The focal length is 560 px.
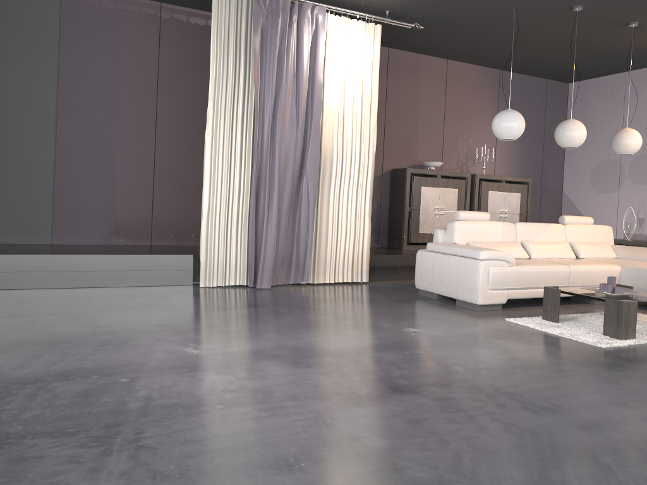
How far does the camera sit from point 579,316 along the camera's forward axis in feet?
15.5

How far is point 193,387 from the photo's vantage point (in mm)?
2556

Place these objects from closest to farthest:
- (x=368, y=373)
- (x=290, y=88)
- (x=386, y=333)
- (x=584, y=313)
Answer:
(x=368, y=373) < (x=386, y=333) < (x=584, y=313) < (x=290, y=88)

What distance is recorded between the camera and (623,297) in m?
4.20

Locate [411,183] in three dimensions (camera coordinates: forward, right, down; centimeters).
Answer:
(736, 116, -41)

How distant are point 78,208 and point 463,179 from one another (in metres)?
4.95

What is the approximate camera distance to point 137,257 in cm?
524

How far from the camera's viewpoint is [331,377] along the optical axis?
9.19ft

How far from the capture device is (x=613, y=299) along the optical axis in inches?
161

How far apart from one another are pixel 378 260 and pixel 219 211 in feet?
6.57

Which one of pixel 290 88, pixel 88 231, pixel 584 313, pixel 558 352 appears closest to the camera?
pixel 558 352

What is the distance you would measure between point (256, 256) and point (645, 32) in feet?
16.7

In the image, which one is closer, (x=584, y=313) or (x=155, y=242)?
(x=584, y=313)

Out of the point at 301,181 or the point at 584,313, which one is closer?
the point at 584,313

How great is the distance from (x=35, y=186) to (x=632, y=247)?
649 centimetres

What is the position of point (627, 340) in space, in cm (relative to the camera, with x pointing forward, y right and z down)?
(392, 213, 88)

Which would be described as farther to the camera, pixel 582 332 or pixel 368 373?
pixel 582 332

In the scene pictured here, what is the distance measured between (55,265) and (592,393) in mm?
4299

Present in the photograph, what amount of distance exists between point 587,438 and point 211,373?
1693 mm

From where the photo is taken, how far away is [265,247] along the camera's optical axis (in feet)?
17.9

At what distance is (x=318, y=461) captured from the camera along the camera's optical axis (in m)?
1.88

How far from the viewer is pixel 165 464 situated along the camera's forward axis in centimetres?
181

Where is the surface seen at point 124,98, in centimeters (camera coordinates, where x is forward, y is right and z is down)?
(608, -216, -126)
